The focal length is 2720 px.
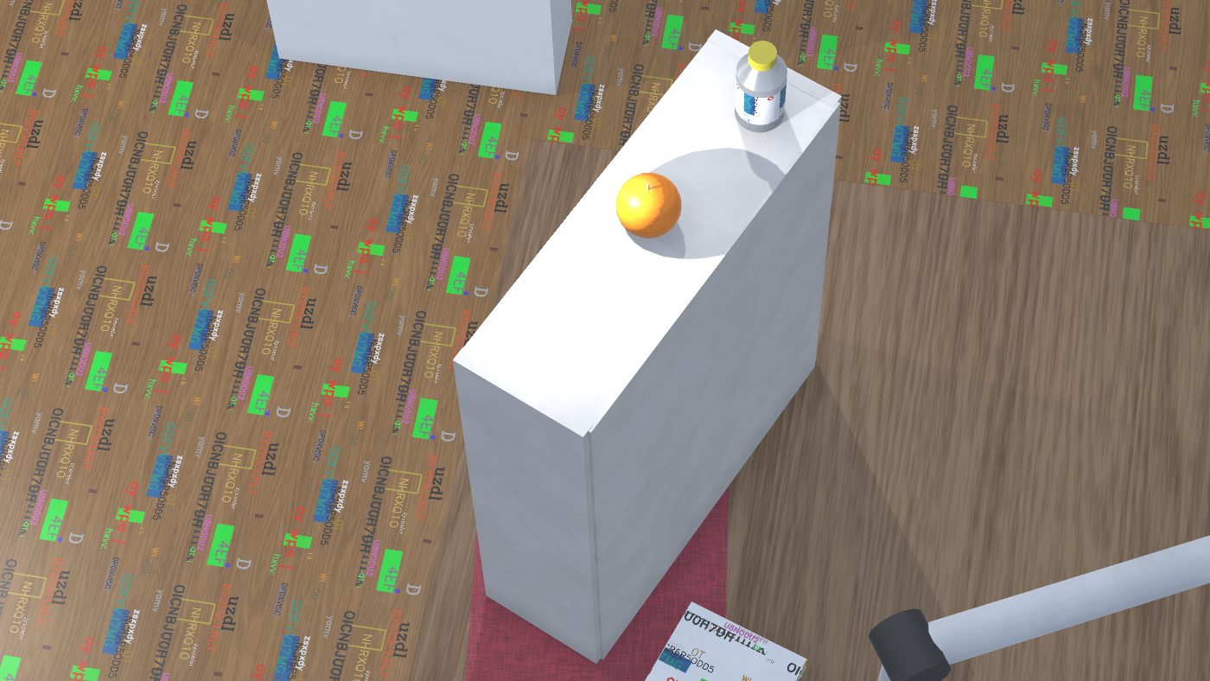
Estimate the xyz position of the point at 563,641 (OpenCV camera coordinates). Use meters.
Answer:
(-0.050, 0.364, 3.289)

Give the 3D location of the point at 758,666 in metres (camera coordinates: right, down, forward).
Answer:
(0.183, 0.390, 3.249)

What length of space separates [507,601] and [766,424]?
0.40m

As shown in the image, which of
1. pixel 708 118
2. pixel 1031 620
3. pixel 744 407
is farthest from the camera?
pixel 744 407

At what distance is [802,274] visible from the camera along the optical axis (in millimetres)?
3186

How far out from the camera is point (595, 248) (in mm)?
2873

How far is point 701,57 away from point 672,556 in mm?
666

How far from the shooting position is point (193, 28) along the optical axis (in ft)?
15.52

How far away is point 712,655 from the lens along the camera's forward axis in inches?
128.23

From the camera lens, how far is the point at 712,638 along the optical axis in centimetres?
326.8

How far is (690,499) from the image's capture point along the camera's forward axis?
326.1 centimetres

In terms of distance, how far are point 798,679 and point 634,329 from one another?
0.64m

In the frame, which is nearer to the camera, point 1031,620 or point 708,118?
point 1031,620

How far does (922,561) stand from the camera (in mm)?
3339

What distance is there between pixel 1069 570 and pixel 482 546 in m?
0.72

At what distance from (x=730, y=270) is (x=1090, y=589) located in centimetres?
50.7

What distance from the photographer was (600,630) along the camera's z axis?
3208mm

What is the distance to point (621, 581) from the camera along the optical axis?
3.17 metres

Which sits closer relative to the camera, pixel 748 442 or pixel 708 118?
pixel 708 118

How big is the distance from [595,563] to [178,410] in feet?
4.87

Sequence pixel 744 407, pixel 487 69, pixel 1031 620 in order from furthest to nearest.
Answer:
pixel 487 69
pixel 744 407
pixel 1031 620

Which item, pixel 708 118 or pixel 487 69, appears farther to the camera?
pixel 487 69

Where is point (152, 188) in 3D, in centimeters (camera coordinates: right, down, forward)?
(-76.0, -25.5, 456.8)
